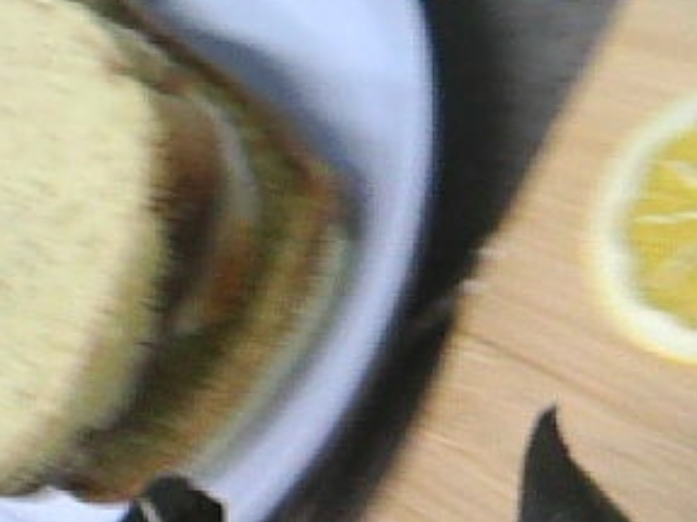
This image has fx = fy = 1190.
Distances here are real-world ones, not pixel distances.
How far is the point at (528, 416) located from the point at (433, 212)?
0.063 m
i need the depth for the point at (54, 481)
0.279 m
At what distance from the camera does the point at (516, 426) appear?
0.243 m
